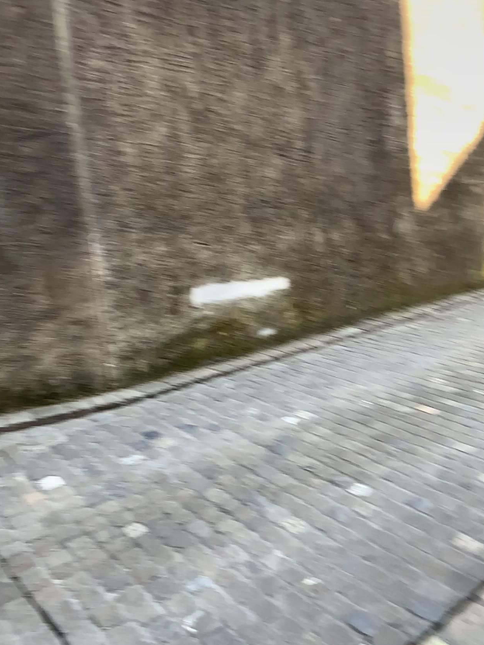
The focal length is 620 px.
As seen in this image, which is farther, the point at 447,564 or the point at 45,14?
the point at 45,14

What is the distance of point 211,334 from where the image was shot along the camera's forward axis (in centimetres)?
412

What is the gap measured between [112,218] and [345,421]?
171 centimetres

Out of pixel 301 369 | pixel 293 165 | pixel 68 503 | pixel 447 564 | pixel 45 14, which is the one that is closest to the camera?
pixel 447 564

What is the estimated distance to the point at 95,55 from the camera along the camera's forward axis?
3.33 m

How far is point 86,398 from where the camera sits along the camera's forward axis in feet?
11.5

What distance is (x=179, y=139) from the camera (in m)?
3.78

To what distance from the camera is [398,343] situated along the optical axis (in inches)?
190

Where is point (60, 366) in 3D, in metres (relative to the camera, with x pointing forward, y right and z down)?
(3.40, -1.00, 0.24)

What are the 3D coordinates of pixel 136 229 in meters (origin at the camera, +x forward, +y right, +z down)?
(3.62, -0.62, -0.54)

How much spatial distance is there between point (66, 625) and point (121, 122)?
8.58 ft

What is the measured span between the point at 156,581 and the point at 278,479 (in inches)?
32.2

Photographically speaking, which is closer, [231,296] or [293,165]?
[231,296]

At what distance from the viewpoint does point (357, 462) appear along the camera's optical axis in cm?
286

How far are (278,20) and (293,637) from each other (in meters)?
3.91

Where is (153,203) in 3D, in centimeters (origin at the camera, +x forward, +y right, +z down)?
(369, -52, -70)

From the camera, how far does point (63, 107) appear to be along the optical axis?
128 inches

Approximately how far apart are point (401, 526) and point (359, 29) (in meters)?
4.14

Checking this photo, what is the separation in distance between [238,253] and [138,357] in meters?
1.04

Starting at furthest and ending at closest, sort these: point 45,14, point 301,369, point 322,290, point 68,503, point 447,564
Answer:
point 322,290 → point 301,369 → point 45,14 → point 68,503 → point 447,564

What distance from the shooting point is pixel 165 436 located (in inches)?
122

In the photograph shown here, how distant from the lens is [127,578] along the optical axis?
2.04 metres

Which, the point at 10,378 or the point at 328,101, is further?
the point at 328,101
